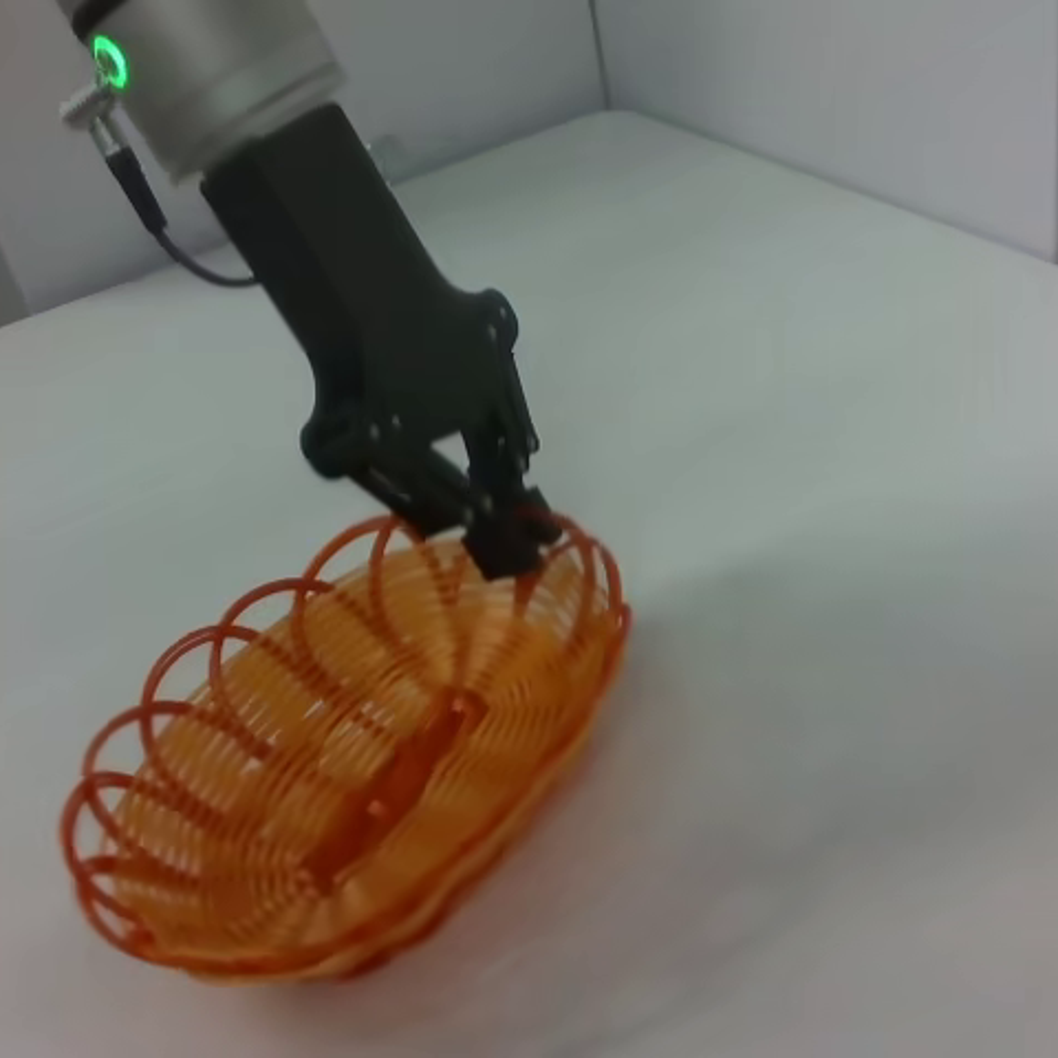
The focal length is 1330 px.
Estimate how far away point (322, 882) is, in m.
0.395
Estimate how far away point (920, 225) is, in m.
0.689
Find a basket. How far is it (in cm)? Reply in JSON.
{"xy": [316, 805], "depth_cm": 41.7}
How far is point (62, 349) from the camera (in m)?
0.834
